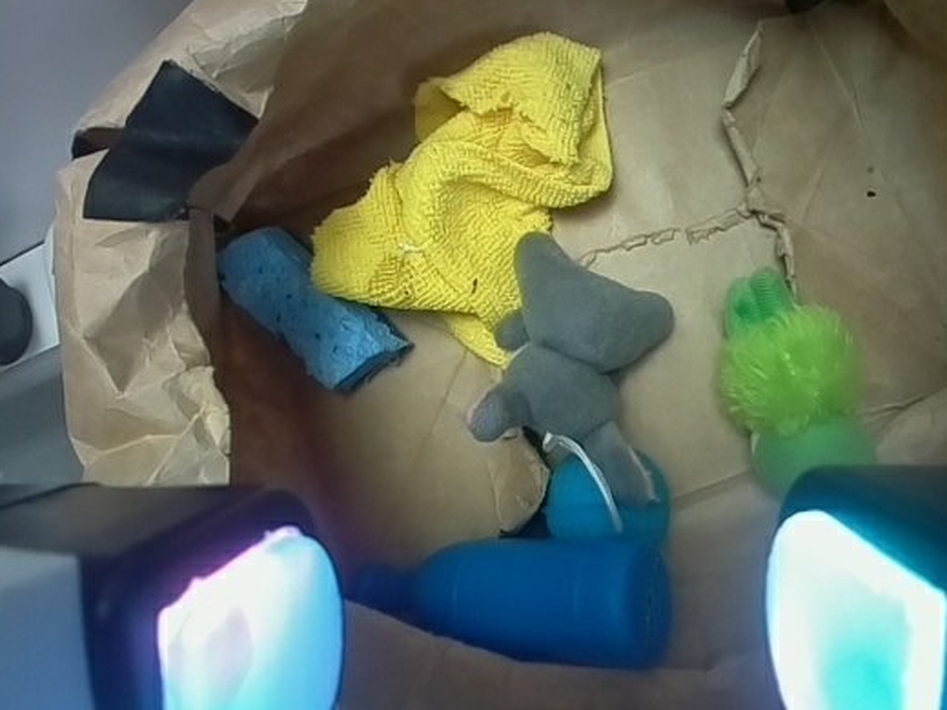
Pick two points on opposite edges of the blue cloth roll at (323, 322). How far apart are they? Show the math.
Physical span ≈ 6.8 cm
Endpoints: (234, 238), (376, 372)
Apparent span = √((376 - 234)² + (372 - 238)²) = 195 px
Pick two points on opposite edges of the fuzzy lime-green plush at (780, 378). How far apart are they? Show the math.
Physical span ≈ 4.4 cm
Endpoints: (719, 401), (856, 351)
Apparent span = √((856 - 719)² + (401 - 351)²) = 146 px
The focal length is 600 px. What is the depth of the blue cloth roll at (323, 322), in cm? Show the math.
Depth = focal length × physical span / apparent span = 600 × 6.8 / 195 = 20.9 cm
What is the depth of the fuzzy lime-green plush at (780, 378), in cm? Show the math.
Depth = focal length × physical span / apparent span = 600 × 4.4 / 146 = 18.1 cm
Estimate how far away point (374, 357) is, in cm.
20.7
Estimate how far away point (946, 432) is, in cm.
19.3
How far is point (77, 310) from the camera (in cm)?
11.9
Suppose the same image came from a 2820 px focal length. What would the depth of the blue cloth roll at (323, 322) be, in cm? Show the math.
Depth = focal length × physical span / apparent span = 2820 × 6.8 / 195 = 98.3 cm
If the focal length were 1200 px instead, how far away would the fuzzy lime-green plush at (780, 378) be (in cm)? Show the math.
Depth = focal length × physical span / apparent span = 1200 × 4.4 / 146 = 36.2 cm
